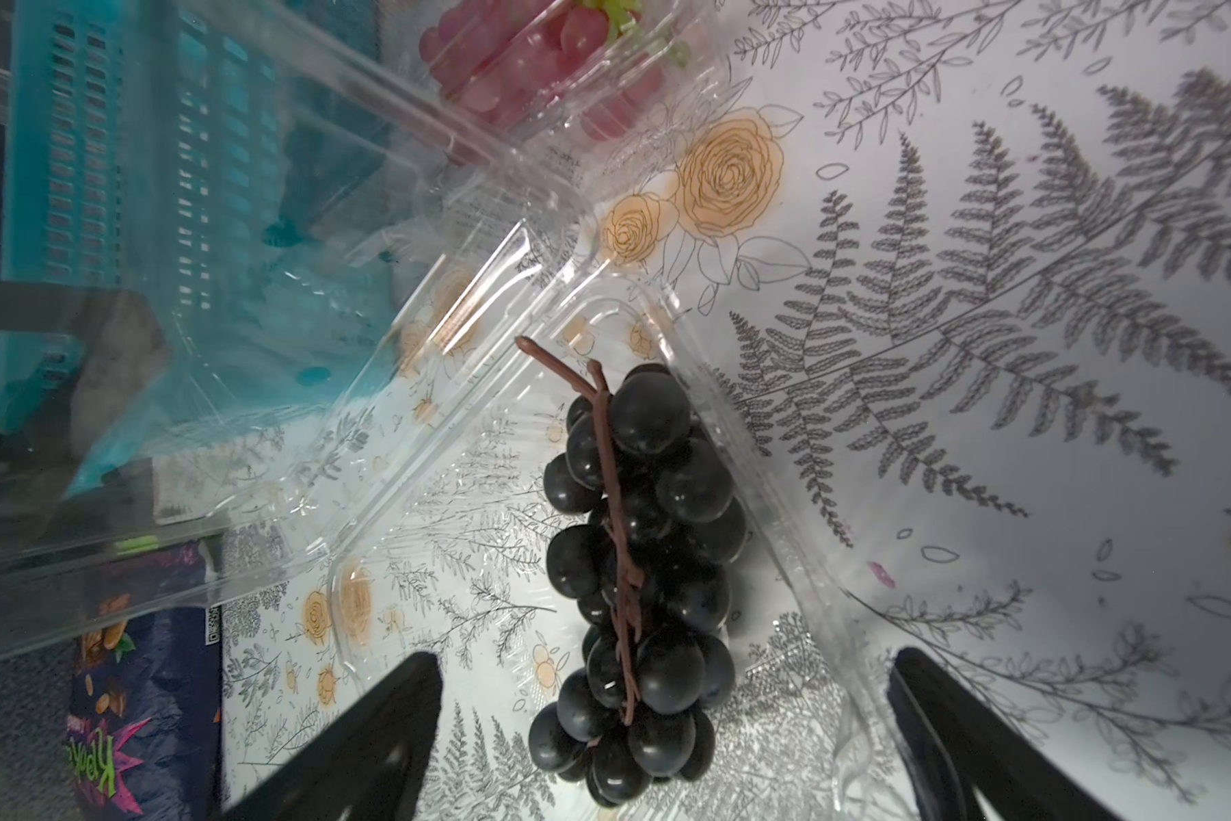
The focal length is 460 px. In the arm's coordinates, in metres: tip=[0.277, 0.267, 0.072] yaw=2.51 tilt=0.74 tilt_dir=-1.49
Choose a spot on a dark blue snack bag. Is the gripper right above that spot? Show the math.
Dark blue snack bag: pixel (144, 699)
Going straight down, the gripper lands at: (761, 595)
Error right in the image ≈ -0.431 m
Error up in the image ≈ -0.122 m
Image right, in the arm's axes = (cos(yaw), sin(yaw)) = (cos(2.51), sin(2.51)) = (-0.807, 0.590)
Image up, in the arm's axes = (-sin(yaw), cos(yaw)) = (-0.590, -0.807)
Move = error right · image right + error up · image up = -0.431 · (-0.807, 0.590) + (-0.122) · (-0.590, -0.807) = (0.420, -0.156) m
Goal = tip + move = (0.277, 0.267) + (0.420, -0.156) = (0.697, 0.111) m
Length of the move = √(0.420² + (-0.156)²) = 0.448 m
Lined up (within 0.02 m)? 0.448 ≥ 0.02, so no
